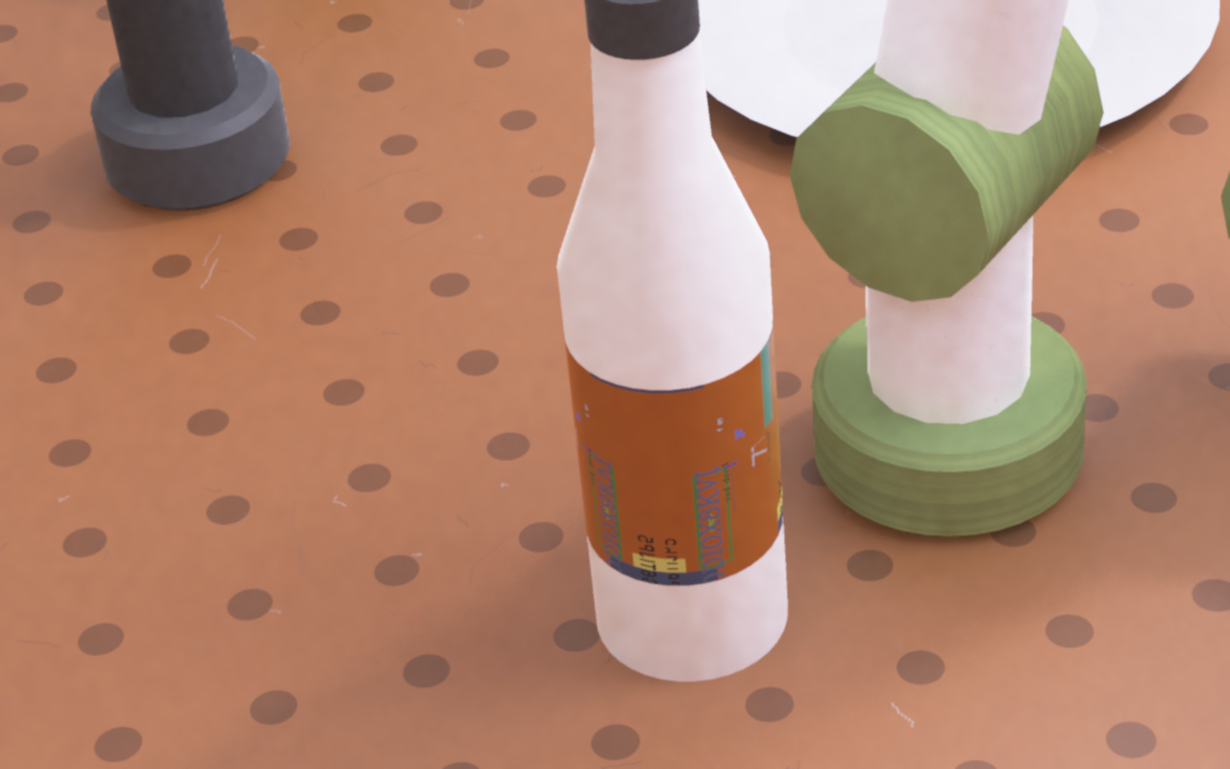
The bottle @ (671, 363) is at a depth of 770 millimetres.
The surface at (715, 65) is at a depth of 1091 millimetres.
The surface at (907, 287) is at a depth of 835 millimetres.
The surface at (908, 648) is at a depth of 852 millimetres.
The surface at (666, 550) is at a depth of 815 millimetres.
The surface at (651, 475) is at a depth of 797 millimetres.
